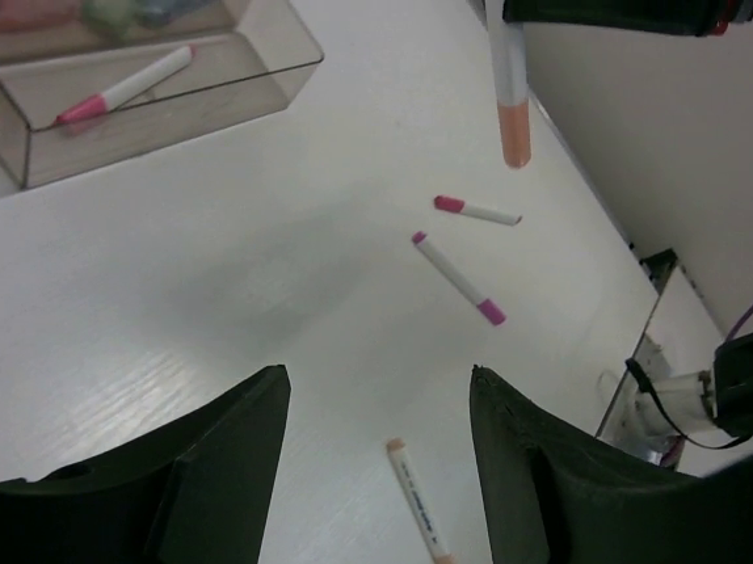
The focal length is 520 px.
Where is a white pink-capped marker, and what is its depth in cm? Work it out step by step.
Position in the image: (487, 307)
Edge pixels: (414, 234), (501, 321)
Size in the image = sqrt((501 - 414)^2 + (321 - 234)^2) = 123 px
Real size: about 12.2 cm
Depth = focal length * real size / size in the image = 520 * 12.2 / 123 = 51.6 cm
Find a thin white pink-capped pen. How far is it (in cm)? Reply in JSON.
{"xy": [113, 97], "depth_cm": 34.2}
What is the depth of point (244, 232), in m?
0.375
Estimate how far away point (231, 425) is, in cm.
10.0
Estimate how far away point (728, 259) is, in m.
0.769
